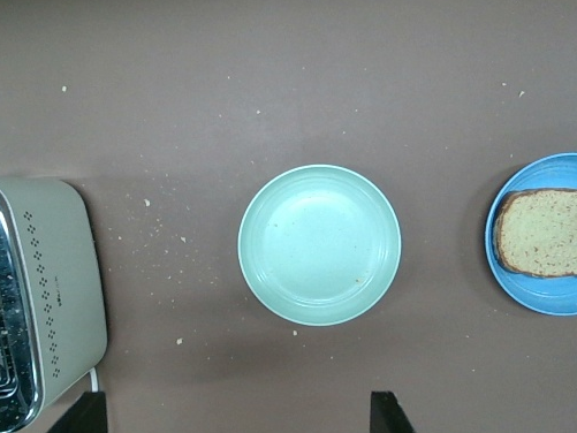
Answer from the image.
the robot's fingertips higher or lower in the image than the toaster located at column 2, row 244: Lower.
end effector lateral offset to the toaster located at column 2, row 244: 22.9 centimetres left.
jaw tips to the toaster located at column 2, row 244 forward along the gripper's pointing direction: 23.7 centimetres.
